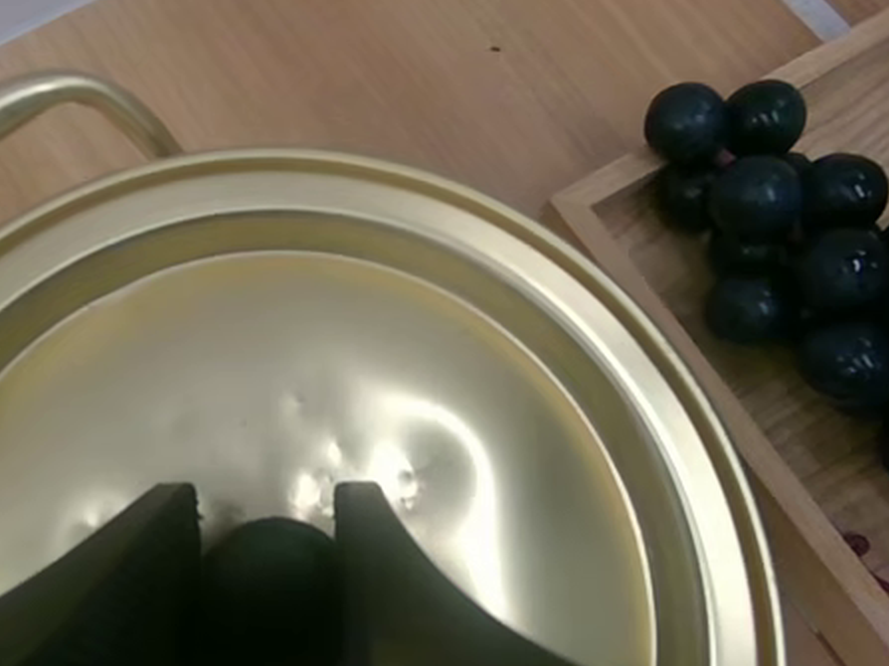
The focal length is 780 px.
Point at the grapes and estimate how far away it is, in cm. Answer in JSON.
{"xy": [828, 289], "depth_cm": 17.8}
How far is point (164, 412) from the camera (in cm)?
14.4
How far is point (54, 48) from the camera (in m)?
0.26
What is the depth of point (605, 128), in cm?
24.5
